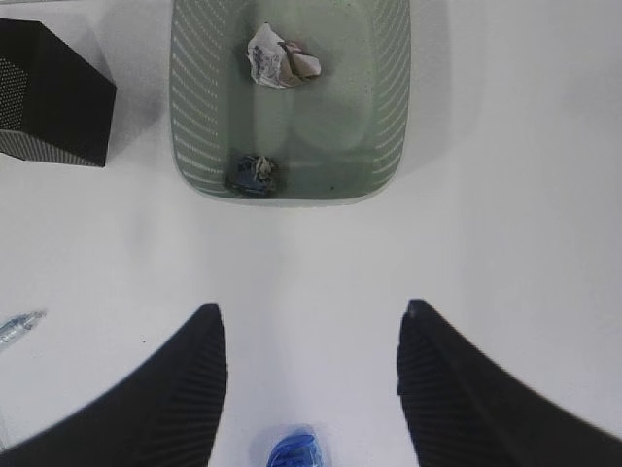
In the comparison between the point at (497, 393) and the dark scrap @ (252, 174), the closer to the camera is the point at (497, 393).
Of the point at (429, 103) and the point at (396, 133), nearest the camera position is the point at (396, 133).
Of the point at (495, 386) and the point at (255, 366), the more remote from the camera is the point at (255, 366).
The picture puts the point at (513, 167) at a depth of 386 mm.
